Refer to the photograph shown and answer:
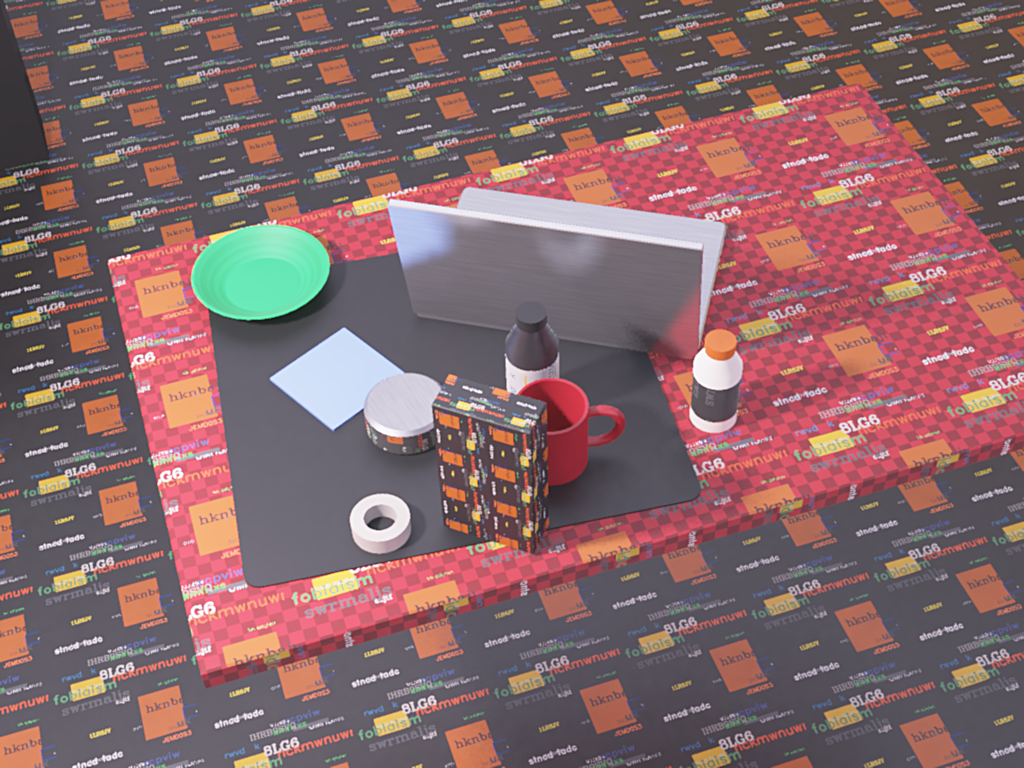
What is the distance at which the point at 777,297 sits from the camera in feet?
5.461

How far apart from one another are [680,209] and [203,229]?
1353 mm

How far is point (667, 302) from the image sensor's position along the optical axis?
4.985 ft

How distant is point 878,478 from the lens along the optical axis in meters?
1.496

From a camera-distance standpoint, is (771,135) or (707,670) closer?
(771,135)

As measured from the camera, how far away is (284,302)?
1672mm

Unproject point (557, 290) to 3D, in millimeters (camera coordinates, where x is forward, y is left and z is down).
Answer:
(1547, -46, -95)

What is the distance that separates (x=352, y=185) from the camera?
2946 millimetres

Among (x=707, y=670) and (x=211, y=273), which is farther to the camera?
(x=707, y=670)

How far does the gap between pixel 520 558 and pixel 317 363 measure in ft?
1.084

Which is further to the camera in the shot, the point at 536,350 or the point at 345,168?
the point at 345,168

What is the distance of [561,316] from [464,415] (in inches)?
11.54

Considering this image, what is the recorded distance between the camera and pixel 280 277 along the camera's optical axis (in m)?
1.699

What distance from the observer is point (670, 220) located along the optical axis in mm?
1732

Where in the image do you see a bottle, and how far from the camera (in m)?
(716, 383), 1.483 m

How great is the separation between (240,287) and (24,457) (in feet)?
3.220

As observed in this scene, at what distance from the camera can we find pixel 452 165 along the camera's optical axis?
2.978 m

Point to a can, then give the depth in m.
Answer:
[402, 413], 1.516 m

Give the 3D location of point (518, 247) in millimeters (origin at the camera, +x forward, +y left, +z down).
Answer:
(1497, -6, -134)
